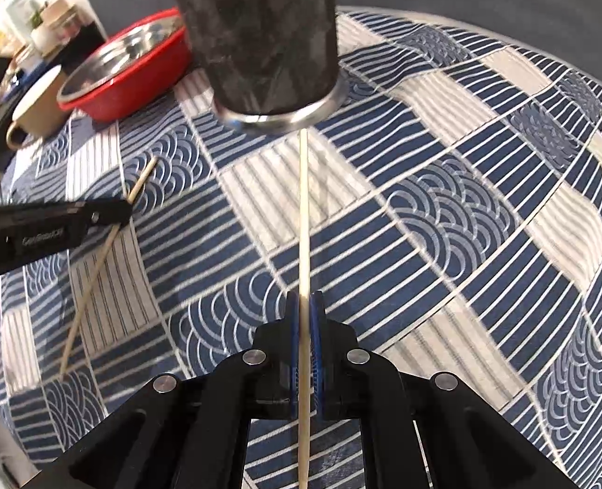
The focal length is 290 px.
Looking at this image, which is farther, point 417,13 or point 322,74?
point 417,13

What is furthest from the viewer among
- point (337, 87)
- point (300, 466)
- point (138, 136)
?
point (138, 136)

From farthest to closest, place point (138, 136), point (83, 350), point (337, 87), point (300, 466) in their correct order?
point (138, 136)
point (337, 87)
point (83, 350)
point (300, 466)

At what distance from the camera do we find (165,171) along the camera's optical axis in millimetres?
198

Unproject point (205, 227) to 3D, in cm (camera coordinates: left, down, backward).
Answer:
(6.0, -1.0, -17.3)

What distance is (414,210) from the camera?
160 mm

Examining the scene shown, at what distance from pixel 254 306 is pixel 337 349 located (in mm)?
74

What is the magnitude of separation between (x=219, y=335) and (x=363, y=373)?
96mm

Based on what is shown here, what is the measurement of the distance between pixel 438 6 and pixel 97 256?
0.445 m

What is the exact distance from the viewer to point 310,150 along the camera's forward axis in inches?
7.36

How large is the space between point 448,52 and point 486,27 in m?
0.110

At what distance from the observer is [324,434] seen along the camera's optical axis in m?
0.120

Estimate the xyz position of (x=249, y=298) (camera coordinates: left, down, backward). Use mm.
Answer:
(28, 30, -152)

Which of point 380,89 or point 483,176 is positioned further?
point 380,89

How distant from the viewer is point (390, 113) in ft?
0.633

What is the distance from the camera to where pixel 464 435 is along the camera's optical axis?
0.047 meters

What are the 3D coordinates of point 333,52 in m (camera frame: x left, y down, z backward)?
(-0.024, -0.135, -0.169)

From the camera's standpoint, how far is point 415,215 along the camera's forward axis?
159 millimetres

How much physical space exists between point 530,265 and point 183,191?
0.773 feet

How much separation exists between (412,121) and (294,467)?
0.233 meters

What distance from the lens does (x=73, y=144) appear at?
24.2cm

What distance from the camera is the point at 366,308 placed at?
143mm

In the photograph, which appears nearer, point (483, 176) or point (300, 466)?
point (300, 466)
